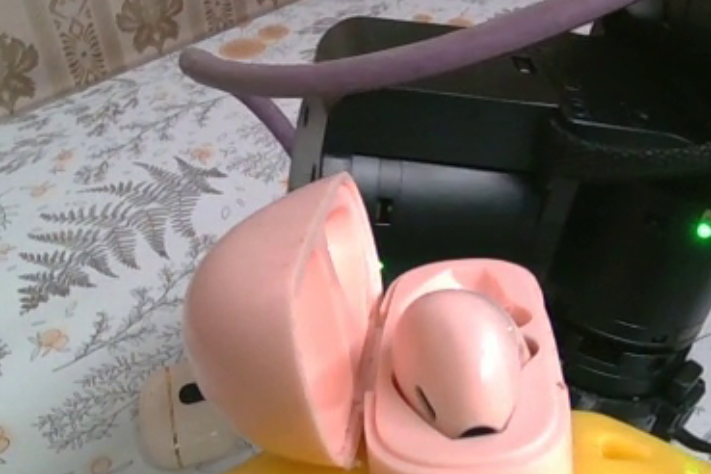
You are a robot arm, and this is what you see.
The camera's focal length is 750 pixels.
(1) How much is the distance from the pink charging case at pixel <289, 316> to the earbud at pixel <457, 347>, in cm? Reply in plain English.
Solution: They're about 1.6 centimetres apart.
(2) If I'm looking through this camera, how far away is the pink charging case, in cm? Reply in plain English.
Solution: Depth: 6.4 centimetres.
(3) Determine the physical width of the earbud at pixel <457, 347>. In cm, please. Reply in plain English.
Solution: About 1.2 centimetres across.
